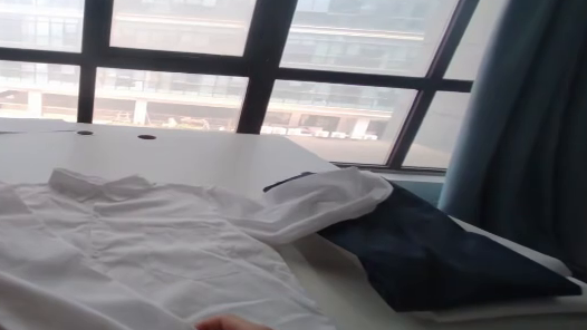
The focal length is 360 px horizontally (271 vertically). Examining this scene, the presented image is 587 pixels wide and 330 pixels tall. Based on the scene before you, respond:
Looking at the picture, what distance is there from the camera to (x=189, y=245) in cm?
52.8

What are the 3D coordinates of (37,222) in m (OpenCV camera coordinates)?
(-0.359, 0.126, 0.454)

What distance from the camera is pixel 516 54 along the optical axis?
6.630ft

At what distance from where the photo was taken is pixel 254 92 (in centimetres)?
176.7

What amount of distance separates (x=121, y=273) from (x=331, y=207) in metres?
0.341

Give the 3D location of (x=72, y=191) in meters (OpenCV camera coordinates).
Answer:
(-0.374, 0.075, 0.566)

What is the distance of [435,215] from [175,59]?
4.178 feet

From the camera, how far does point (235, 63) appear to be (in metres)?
1.656

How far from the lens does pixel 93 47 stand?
1.307 meters

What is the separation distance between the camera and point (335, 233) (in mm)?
601

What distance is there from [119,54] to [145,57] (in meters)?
0.118

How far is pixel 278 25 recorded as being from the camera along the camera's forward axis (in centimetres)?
165.4

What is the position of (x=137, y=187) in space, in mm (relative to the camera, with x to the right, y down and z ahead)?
(-277, 65, 643)

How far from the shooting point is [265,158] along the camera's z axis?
115.3 centimetres

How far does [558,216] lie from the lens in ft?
8.013
